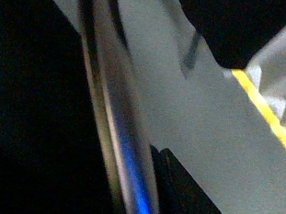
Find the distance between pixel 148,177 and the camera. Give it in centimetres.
Approximately 7.2 centimetres.
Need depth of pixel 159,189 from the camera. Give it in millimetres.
Approximately 83 millimetres.
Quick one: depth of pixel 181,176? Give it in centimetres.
Approximately 8.7 centimetres.
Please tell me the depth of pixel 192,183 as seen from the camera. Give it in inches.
Approximately 3.4 inches.
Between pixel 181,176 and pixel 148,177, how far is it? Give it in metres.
Approximately 0.017 metres.
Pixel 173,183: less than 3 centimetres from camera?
No.
